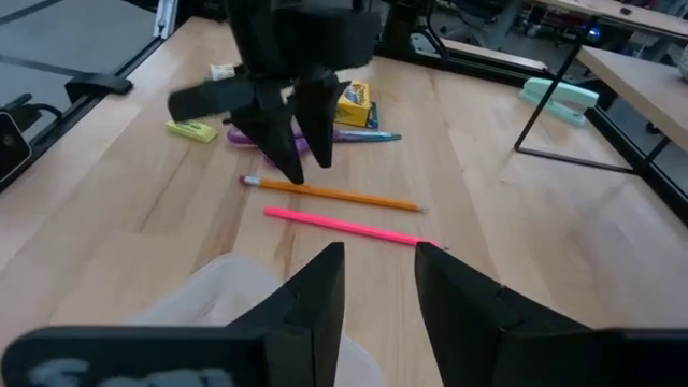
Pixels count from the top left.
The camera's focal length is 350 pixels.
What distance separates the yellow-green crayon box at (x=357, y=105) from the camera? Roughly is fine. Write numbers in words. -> four hundred twenty-six millimetres
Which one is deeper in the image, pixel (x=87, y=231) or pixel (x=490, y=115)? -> pixel (x=490, y=115)
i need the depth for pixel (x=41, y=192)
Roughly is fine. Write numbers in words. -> two hundred seventy-five millimetres
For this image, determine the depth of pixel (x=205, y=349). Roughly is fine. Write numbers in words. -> thirty-five millimetres
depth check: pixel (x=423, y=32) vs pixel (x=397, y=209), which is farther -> pixel (x=423, y=32)
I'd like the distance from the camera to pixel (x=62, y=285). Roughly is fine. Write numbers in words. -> two hundred twenty-nine millimetres
